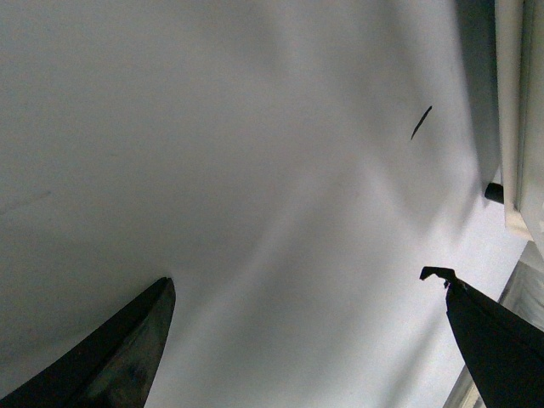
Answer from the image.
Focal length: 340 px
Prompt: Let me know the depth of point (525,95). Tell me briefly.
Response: 17.1 centimeters from the camera.

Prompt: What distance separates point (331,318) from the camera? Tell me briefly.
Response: Approximately 18.3 centimeters.

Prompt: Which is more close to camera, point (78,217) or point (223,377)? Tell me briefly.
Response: Closer: point (78,217)

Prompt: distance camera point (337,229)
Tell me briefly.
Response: Its depth is about 15.5 centimeters.

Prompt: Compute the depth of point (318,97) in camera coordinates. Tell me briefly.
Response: Depth: 11.7 centimeters.

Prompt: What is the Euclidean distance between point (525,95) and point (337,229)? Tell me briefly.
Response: They're about 12.1 centimeters apart.

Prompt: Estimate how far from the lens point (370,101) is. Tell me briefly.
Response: 14.0 centimeters from the camera.

